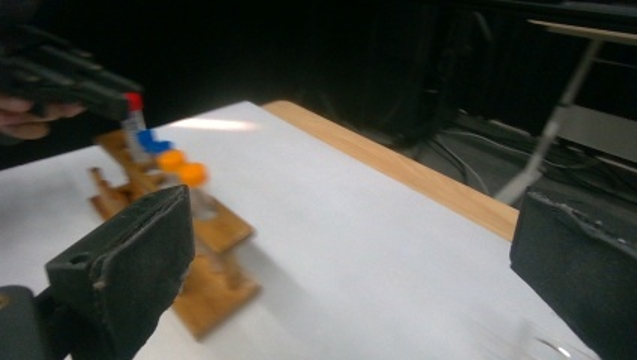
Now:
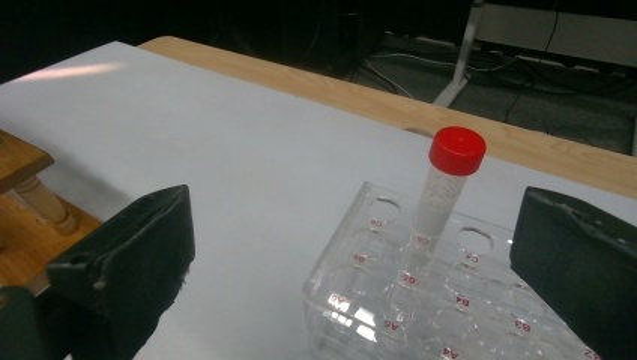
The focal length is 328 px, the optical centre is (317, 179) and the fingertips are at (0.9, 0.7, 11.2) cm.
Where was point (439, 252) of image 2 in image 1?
out of view
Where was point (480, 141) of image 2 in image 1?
out of view
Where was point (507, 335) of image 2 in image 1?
out of view
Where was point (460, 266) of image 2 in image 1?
out of view
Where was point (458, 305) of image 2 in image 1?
out of view
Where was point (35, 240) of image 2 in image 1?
[208, 288]
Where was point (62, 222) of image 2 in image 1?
[233, 280]
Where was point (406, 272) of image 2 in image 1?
out of view
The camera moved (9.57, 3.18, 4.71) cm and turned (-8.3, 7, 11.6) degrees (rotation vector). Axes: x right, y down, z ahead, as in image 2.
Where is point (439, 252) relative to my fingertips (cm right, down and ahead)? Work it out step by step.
In image 1: out of view, so can't triangulate
Depth ≈ 16.1 cm
Right of the camera = (x − centre x) × depth / focal length = (439 − 317) × 16.1 / 328 = 6.0 cm
Down from the camera = (y − centre y) × depth / focal length = (252 − 179) × 16.1 / 328 = 3.6 cm
From the fingertips = (right, down, depth) − fingertips = (6.0, 3.6, 16.1) − (0.9, 0.7, 11.2) = (5.1, 2.9, 4.9) cm
Would the fingertips close on that exact spot? no
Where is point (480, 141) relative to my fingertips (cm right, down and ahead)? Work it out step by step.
In image 1: out of view, so can't triangulate
Depth ≈ 13.2 cm
Right of the camera = (x − centre x) × depth / focal length = (480 − 317) × 13.2 / 328 = 6.6 cm
Down from the camera = (y − centre y) × depth / focal length = (141 − 179) × 13.2 / 328 = -1.5 cm
From the fingertips = (right, down, depth) − fingertips = (6.6, -1.5, 13.2) − (0.9, 0.7, 11.2) = (5.7, -2.2, 2.0) cm
Would the fingertips close on that exact spot? no
